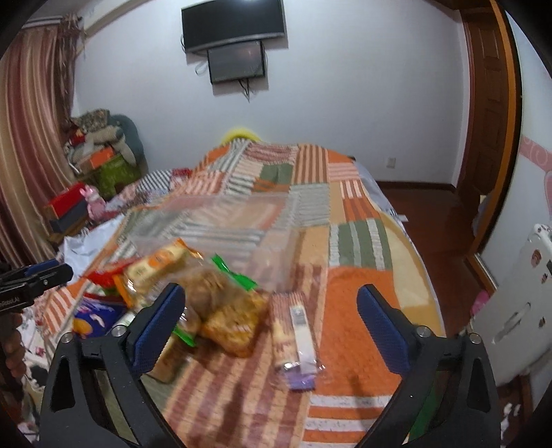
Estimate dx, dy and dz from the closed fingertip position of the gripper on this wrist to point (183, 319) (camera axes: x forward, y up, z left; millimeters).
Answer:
(25, -38, 72)

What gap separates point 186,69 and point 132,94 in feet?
1.779

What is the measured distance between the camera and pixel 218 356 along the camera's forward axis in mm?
187

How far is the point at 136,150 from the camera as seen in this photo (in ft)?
4.738

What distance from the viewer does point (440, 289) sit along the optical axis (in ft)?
2.797

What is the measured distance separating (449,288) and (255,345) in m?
1.220

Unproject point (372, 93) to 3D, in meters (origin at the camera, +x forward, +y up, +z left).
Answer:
(1.252, 1.032, -0.783)

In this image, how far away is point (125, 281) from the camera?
7.31 inches

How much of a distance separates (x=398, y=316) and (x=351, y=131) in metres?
1.706

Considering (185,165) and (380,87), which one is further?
(185,165)

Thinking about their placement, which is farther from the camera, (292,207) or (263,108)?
(263,108)

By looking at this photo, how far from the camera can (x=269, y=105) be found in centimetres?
138.5

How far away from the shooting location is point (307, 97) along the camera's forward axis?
4.356 ft

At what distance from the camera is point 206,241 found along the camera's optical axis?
38.5 cm

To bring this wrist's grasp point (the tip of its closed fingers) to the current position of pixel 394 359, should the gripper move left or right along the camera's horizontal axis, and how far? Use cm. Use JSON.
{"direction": "right", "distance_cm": 4.9}

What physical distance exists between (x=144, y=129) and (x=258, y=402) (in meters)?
1.979

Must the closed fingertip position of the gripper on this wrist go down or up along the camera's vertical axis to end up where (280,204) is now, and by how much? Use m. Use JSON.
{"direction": "up", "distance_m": 0.079}

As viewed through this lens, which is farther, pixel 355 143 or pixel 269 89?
pixel 355 143

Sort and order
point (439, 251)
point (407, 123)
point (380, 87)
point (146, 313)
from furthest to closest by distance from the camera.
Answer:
1. point (407, 123)
2. point (380, 87)
3. point (439, 251)
4. point (146, 313)

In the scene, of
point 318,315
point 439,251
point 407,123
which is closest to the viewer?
point 318,315

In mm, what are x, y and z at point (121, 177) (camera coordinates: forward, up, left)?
(1375, 408, 1187)

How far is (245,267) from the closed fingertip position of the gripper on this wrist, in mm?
133

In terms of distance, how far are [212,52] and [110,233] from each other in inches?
52.11

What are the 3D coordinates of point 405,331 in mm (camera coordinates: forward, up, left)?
(64, -41, -54)

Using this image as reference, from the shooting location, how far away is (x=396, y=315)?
0.075 m

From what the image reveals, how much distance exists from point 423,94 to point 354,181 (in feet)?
4.957

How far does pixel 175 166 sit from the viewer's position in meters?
1.679
